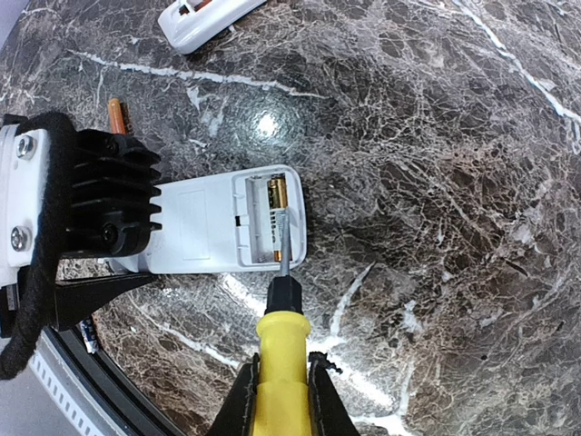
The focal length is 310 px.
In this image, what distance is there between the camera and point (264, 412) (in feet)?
0.213

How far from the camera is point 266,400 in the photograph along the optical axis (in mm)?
70

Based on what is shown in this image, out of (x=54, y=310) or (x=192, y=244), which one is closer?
(x=54, y=310)

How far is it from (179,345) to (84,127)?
193mm

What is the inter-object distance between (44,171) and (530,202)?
0.211 m

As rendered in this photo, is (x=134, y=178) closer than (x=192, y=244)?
Yes

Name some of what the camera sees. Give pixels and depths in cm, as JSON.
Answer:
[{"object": "screwdriver", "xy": [280, 350], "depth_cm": 8.9}]

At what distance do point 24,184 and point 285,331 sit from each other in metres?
0.089

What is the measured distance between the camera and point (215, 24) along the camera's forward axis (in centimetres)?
17.6

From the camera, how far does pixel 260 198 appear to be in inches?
6.34

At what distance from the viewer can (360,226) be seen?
16.0cm

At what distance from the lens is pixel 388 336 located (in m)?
0.153

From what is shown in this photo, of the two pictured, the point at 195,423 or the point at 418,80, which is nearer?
the point at 418,80

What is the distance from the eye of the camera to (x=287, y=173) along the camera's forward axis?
160 mm

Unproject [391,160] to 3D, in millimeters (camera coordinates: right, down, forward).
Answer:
(59, -31, 157)

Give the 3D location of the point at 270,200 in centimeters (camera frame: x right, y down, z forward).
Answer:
(-0.6, -0.9, 16.0)

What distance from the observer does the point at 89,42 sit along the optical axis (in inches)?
9.09

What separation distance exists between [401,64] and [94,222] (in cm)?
17.1
